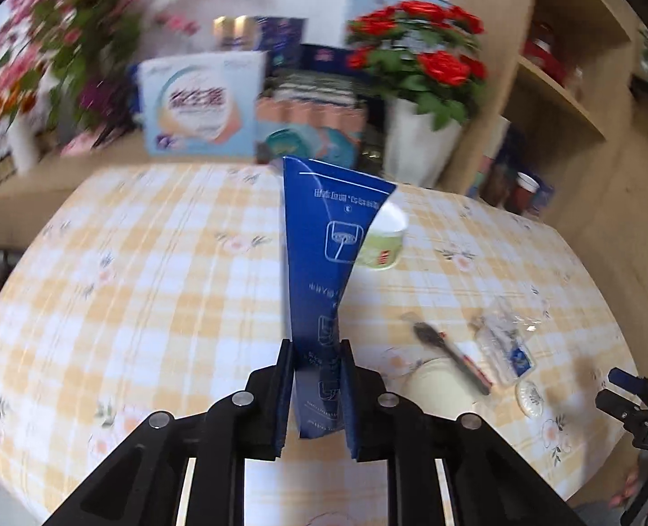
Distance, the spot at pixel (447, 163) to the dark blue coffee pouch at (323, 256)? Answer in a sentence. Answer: Between the spot at pixel (447, 163) and the dark blue coffee pouch at (323, 256), the distance is 24.2 inches.
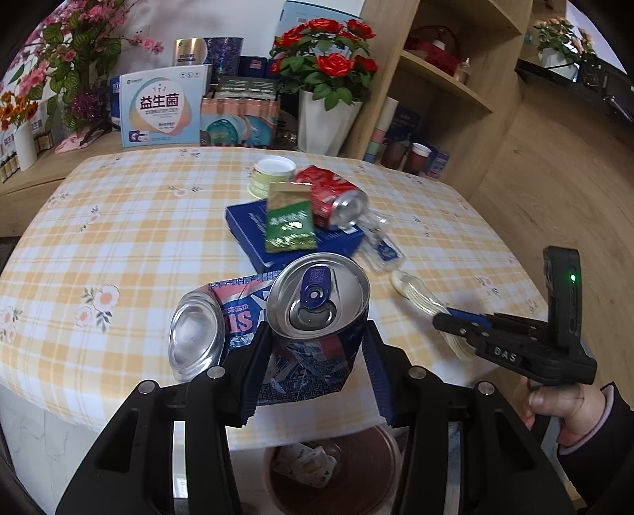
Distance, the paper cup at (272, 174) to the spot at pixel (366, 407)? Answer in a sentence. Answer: Between the paper cup at (272, 174) and the spot at pixel (366, 407), the distance is 13.9 inches.
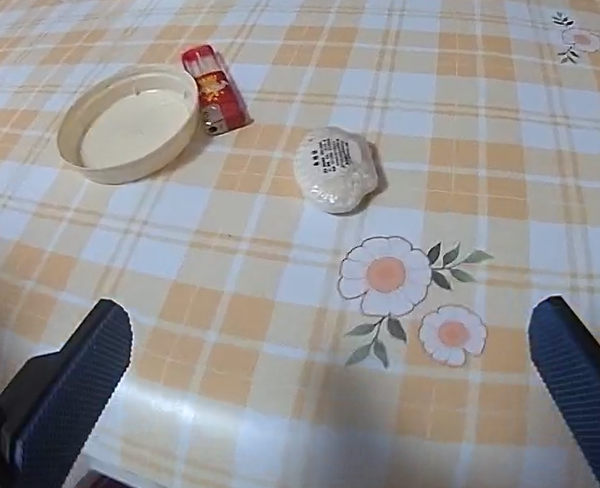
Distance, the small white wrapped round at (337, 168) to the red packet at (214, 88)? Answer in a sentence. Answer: Between the small white wrapped round at (337, 168) and the red packet at (214, 88), the distance is 4.1 inches.
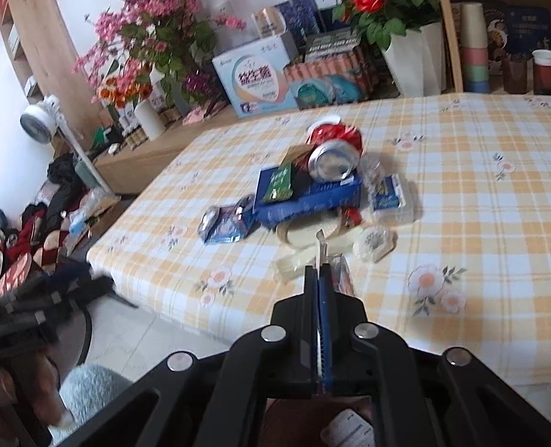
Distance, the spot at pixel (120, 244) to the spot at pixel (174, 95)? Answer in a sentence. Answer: Between the spot at pixel (120, 244) and the spot at pixel (174, 95), the distance is 39.2 inches.
